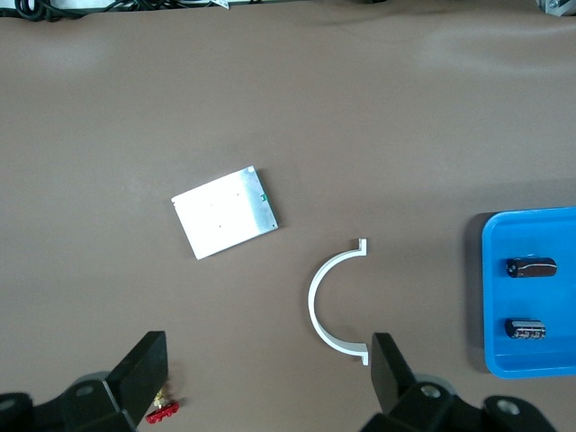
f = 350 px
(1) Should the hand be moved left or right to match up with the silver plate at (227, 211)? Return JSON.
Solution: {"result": "left"}
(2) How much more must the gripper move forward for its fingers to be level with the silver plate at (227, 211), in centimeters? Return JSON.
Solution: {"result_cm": 35.2}
